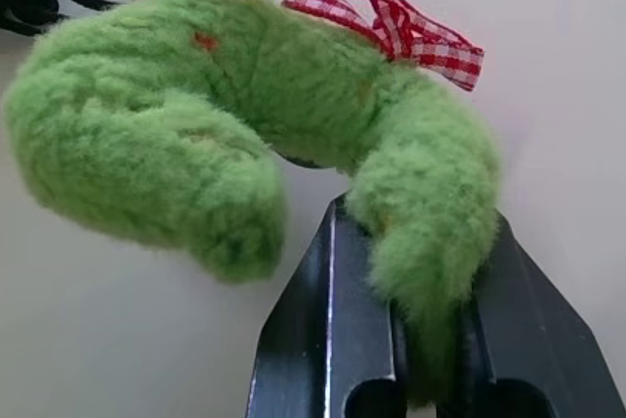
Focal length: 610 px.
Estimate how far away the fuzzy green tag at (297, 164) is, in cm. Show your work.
Physical span ≈ 6.1 cm
Edge pixels: (32, 47), (490, 249)
Apparent span = √((490 - 32)² + (249 - 47)²) = 501 px
Distance = focal length · physical span / apparent span = 610 · 6.1 / 501 = 7.4 cm
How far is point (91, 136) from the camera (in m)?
0.068
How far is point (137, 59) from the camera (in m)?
0.080
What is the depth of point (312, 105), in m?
0.090
